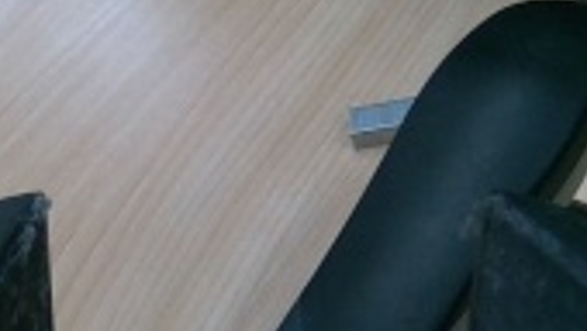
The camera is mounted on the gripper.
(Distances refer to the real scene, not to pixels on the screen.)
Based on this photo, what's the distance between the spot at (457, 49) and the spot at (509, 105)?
~20 mm
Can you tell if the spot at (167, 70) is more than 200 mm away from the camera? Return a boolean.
True
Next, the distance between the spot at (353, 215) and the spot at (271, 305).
About 110 mm apart.
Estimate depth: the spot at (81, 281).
Depth: 284 mm.
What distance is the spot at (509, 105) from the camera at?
Its depth is about 158 mm.
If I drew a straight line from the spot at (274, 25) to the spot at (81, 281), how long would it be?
Estimated: 143 mm.
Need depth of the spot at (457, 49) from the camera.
I'd say 171 mm.
